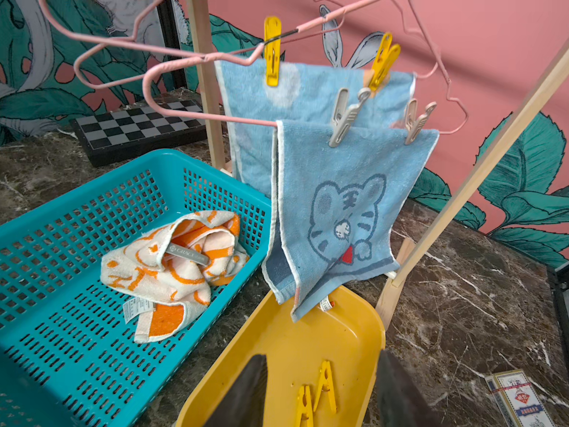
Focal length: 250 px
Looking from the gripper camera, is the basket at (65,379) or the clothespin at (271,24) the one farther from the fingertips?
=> the basket
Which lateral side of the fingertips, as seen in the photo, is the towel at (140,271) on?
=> left
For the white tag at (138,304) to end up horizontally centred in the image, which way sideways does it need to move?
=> right
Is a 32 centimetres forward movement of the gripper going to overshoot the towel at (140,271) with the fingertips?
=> yes
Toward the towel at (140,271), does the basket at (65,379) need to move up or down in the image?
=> up
